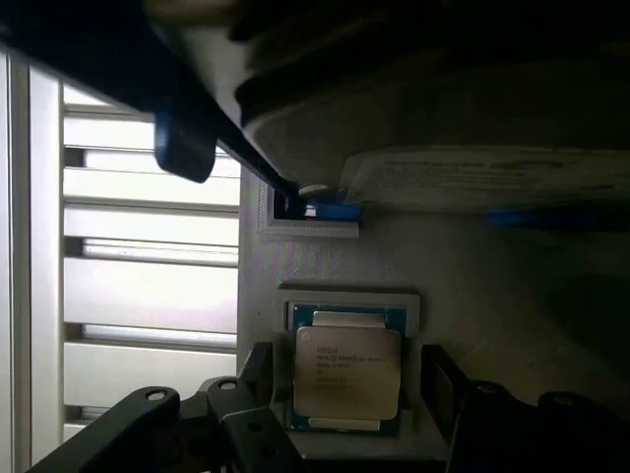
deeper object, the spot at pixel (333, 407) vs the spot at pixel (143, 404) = the spot at pixel (333, 407)
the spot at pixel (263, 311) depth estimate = 0.165 m
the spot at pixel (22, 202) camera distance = 0.175 m
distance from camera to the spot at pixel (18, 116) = 0.171 m
